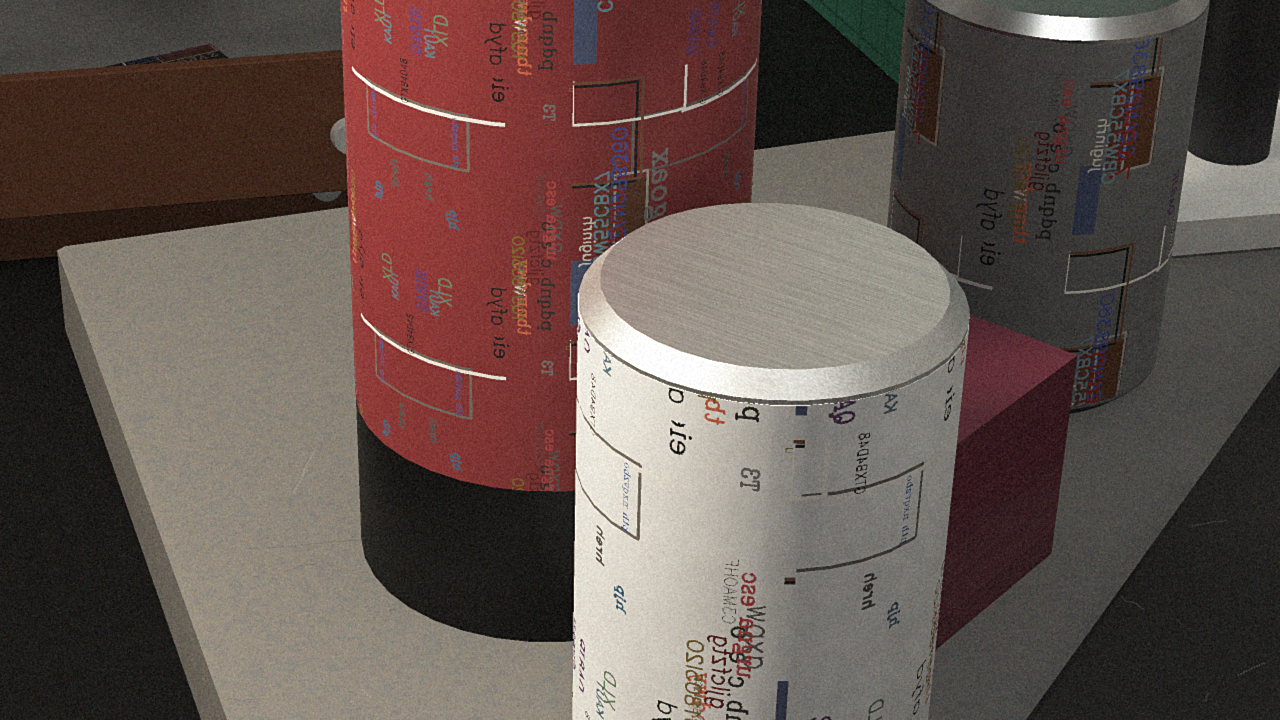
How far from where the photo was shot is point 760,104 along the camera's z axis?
232.0 centimetres

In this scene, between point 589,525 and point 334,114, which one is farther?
point 334,114

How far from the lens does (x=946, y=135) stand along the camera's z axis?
610 mm

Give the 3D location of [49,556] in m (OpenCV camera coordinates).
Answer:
(-0.394, 0.131, 1.659)

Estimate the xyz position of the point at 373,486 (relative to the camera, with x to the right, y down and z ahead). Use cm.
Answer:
(-6.0, 2.8, 55.9)

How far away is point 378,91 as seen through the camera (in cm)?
50.3

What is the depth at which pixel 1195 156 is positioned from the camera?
744mm

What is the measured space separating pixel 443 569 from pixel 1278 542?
19.2 centimetres

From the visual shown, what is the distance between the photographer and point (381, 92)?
502 millimetres

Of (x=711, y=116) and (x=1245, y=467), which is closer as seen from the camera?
(x=711, y=116)

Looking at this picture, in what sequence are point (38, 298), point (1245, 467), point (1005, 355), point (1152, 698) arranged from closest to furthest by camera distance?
1. point (1152, 698)
2. point (1005, 355)
3. point (1245, 467)
4. point (38, 298)

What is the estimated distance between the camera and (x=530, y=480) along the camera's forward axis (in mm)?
530

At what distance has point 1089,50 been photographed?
23.05 inches

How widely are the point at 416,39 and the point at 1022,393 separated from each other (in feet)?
0.513

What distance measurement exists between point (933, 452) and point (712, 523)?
44mm

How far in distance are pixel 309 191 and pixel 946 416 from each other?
4.706 ft

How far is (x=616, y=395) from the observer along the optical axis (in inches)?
17.91

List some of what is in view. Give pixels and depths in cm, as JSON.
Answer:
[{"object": "can", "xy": [763, 468], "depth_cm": 44.6}]
